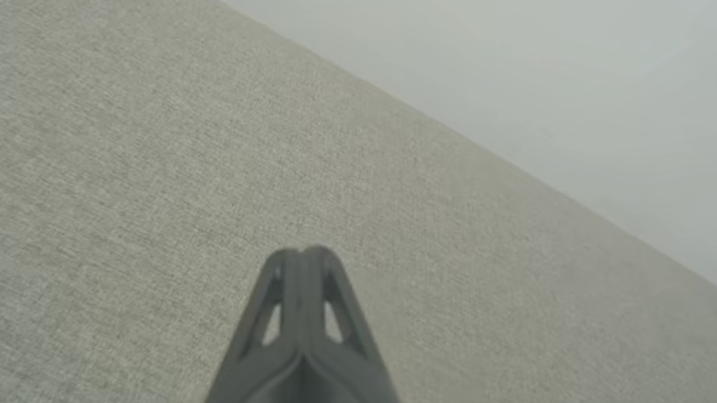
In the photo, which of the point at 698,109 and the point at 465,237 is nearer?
the point at 465,237

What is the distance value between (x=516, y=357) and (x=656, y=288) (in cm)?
21.3

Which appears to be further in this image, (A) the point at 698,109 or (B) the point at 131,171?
(A) the point at 698,109

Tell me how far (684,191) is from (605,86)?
179 mm

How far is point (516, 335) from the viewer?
310mm

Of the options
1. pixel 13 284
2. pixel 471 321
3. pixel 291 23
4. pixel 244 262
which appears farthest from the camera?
pixel 291 23

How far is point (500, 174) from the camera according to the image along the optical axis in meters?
0.462

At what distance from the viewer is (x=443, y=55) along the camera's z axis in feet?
2.200

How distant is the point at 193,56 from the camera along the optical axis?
0.360 meters

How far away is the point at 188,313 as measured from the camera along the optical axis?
220mm

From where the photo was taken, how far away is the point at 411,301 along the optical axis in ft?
0.945

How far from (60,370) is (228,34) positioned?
0.924 feet

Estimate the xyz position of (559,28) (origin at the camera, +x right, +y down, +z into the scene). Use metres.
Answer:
(0.212, -0.182, 0.645)

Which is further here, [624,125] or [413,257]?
[624,125]

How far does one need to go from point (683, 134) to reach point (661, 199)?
3.50 inches

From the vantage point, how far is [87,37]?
318 mm

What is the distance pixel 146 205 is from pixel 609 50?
1.850 feet

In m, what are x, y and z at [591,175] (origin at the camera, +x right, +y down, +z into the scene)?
(0.281, -0.031, 0.736)

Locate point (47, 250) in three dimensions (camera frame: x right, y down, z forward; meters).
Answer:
(-0.113, 0.018, 0.208)

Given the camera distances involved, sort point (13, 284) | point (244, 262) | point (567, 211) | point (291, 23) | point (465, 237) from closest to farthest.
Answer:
point (13, 284) → point (244, 262) → point (465, 237) → point (567, 211) → point (291, 23)

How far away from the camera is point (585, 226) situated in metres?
0.468

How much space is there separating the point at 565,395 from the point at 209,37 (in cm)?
30.1

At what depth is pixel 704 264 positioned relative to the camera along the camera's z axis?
79.1 centimetres
